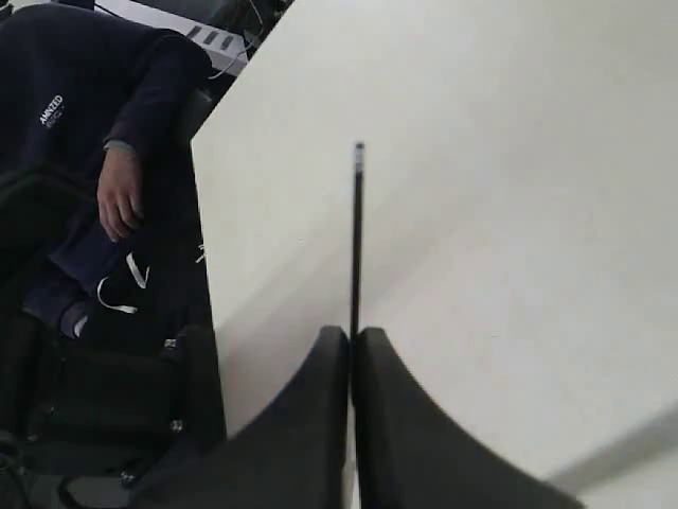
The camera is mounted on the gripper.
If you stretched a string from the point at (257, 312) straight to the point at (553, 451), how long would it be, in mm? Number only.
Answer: 255
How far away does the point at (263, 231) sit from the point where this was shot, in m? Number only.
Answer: 0.454
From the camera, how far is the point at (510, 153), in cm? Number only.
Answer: 28.2
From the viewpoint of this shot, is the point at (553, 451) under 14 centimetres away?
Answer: no
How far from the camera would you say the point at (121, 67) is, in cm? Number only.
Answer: 103.5
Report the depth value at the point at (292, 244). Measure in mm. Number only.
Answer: 411
